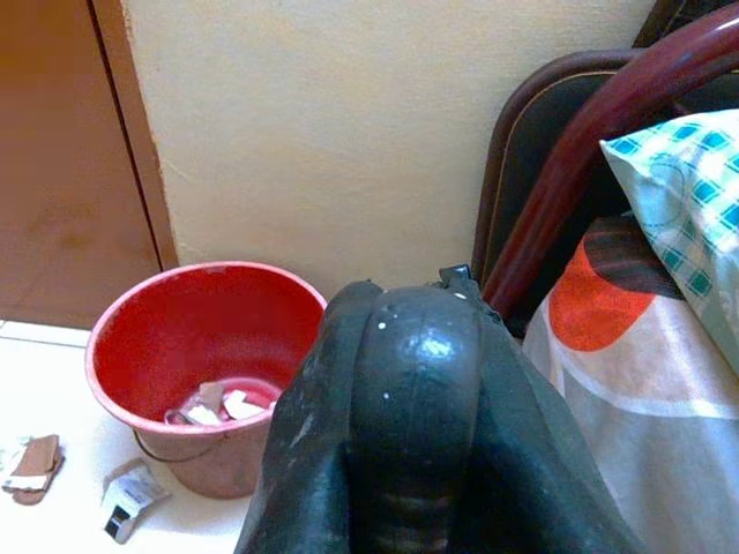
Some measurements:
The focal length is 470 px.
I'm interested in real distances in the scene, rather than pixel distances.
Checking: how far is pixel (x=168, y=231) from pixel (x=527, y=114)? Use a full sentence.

Measured point to point, pixel (x=168, y=231) and pixel (x=527, y=114) are 0.540 m apart.

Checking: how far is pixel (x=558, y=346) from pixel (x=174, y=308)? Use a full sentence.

Measured point to point, pixel (x=558, y=346) and pixel (x=174, y=308) are 0.517 m apart.

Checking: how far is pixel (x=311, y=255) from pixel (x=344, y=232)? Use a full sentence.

Measured point to point, pixel (x=311, y=255) and pixel (x=344, y=232) are 0.074 m apart.

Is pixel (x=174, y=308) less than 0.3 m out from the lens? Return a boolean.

false

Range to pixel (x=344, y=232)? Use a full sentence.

In this image, the depth of pixel (x=344, y=232) is roughly 0.671 m.

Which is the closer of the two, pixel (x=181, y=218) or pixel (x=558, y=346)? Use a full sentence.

Between pixel (x=181, y=218) and pixel (x=558, y=346), the one more in the foreground is pixel (x=558, y=346).

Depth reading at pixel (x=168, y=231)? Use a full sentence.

From the viewpoint of this photo, pixel (x=168, y=231) is 0.720 m away.

